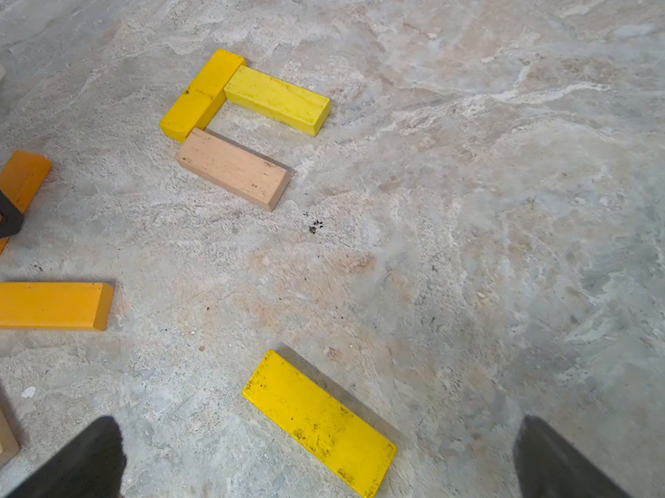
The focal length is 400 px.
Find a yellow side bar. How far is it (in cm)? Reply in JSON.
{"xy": [299, 107], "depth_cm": 33.6}
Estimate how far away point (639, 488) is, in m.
0.22
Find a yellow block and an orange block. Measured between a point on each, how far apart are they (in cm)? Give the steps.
Yellow block: pixel (354, 450), depth ≈ 22.7 cm
Orange block: pixel (28, 167), depth ≈ 34.0 cm
Gap across the image ≈ 30.8 cm
Depth gap = 34.0 - 22.7 = 11.3 cm
Total distance = √(gap across the image² + depth gap²) = √(30.8² + 11.3²) = 32.8 cm
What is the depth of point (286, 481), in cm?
23.6
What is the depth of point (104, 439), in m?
0.09
